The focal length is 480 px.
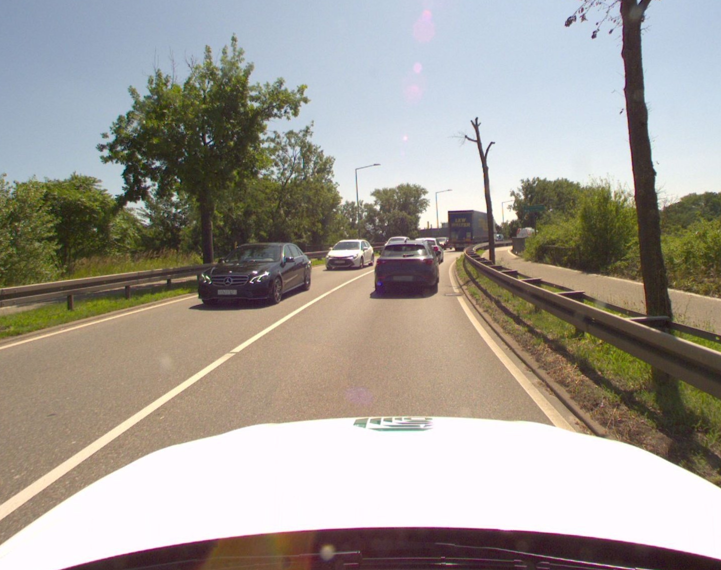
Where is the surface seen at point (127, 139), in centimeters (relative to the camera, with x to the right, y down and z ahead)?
(-766, -477, 1608)

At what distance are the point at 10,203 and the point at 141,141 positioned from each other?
4905 mm

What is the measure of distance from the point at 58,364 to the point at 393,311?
570cm

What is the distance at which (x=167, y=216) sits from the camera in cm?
3763

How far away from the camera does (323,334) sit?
311 inches

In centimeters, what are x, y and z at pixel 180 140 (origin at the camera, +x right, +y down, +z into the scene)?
(-595, -476, 1609)

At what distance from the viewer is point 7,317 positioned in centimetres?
998

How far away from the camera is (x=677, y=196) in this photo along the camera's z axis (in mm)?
22476

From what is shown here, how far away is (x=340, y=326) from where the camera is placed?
27.9ft

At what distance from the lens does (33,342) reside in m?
7.85

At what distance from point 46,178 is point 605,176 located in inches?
987

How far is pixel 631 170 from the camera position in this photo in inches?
206

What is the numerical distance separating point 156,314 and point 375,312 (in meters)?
4.55

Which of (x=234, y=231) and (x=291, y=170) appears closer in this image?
(x=234, y=231)

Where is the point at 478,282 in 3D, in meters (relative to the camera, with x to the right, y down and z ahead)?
(3.35, -0.09, 13.48)

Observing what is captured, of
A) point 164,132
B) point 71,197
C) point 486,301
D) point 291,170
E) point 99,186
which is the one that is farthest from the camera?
point 291,170

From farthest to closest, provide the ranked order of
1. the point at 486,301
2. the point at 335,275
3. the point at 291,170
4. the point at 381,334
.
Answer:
the point at 291,170 → the point at 335,275 → the point at 486,301 → the point at 381,334

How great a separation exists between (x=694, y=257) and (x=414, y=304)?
6.11 meters

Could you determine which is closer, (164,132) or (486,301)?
(486,301)

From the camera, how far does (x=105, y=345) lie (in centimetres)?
746

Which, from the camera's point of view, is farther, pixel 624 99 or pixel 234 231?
pixel 234 231

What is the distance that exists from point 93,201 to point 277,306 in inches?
667

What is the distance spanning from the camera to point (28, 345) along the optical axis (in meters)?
7.90
